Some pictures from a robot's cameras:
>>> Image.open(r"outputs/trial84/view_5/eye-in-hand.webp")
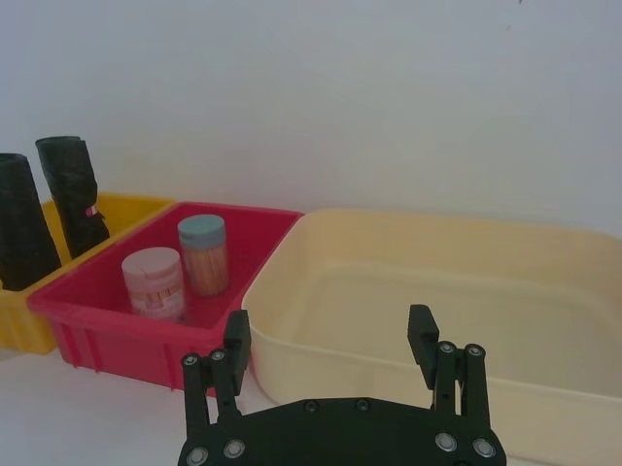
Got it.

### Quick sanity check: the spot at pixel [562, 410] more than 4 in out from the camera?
Yes.

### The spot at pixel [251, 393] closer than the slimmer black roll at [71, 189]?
Yes.

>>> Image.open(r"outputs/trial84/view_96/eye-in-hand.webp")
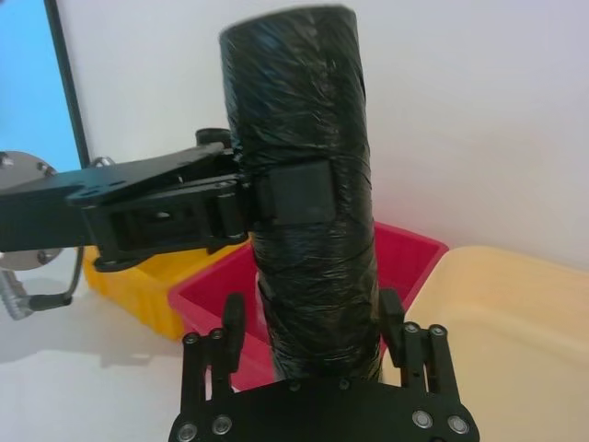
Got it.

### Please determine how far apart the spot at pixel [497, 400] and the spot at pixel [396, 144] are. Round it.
11 in.

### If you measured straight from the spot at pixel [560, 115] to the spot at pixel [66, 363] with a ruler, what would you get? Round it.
20 in.

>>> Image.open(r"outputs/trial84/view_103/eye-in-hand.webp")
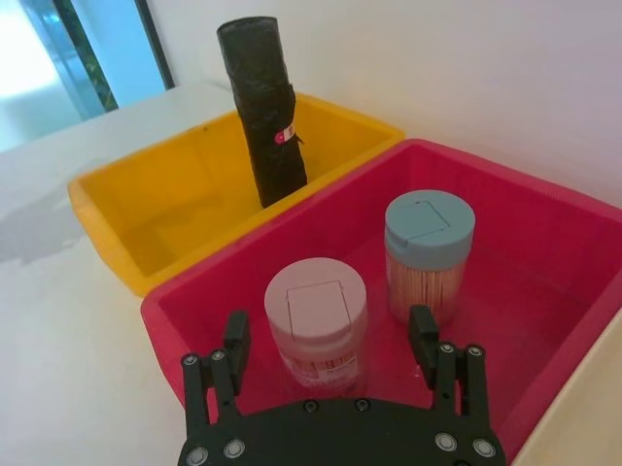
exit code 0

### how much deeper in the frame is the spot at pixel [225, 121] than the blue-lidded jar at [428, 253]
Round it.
7 in.

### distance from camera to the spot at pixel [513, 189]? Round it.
10 in.

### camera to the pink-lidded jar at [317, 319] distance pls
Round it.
7 in.

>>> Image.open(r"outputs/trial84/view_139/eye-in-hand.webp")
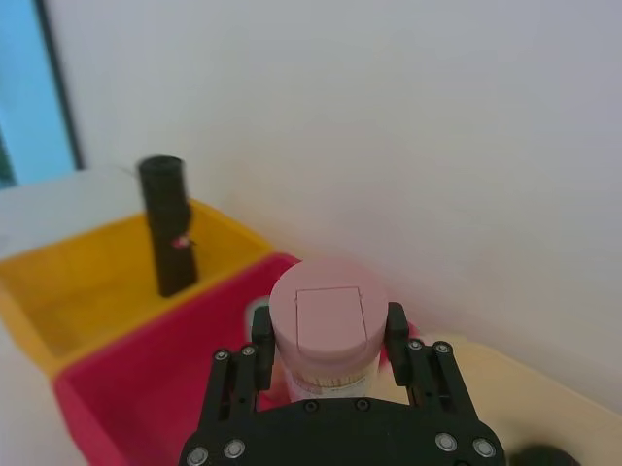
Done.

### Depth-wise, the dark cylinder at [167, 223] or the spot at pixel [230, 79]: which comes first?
The dark cylinder at [167, 223].

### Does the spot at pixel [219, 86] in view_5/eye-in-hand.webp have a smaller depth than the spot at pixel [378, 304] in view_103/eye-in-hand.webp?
No.

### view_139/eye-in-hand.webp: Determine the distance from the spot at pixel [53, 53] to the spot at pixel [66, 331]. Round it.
26 in.

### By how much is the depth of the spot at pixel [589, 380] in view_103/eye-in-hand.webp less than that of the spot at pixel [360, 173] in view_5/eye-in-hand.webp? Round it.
11 in.

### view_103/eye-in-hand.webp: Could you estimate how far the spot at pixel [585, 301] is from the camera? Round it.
10 in.

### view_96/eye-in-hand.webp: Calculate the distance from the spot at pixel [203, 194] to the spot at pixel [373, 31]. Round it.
15 in.

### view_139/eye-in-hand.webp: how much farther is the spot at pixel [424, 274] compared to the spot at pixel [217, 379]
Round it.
10 in.

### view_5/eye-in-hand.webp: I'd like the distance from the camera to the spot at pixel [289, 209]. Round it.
21 in.

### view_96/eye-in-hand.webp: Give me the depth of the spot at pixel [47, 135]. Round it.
38 in.

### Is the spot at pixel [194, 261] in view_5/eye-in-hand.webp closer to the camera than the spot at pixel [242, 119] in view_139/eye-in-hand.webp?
Yes.

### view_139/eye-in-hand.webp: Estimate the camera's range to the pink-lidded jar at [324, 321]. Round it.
6 in.

